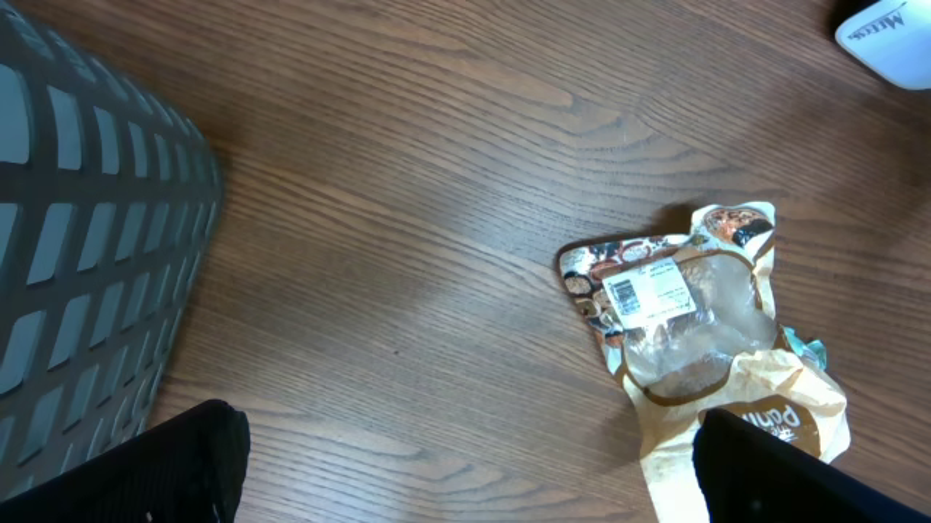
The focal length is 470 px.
wrist-cam gripper alignment to the grey basket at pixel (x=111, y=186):
Left 12.4 cm, up 2.5 cm.
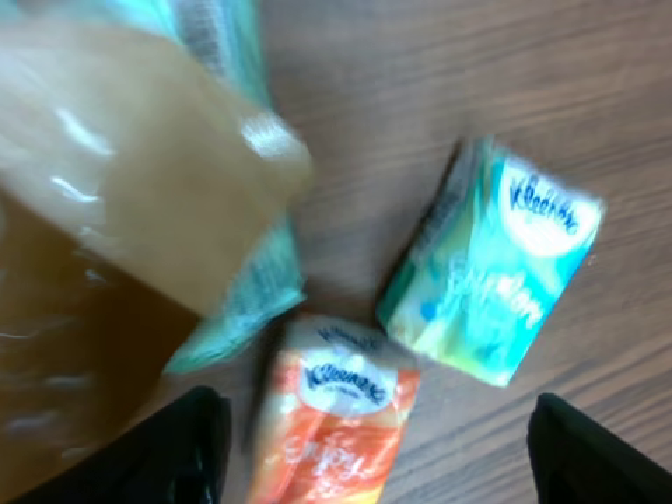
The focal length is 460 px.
wrist-cam gripper alignment to the pale green packet at pixel (x=504, y=242):
Right 4.2 cm, up 1.1 cm.
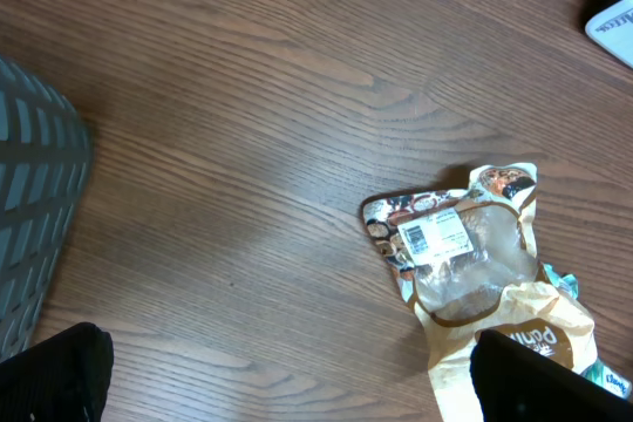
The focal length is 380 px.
wrist-cam gripper alignment to the grey basket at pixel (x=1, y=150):
Left 12.4 cm, up 2.5 cm.
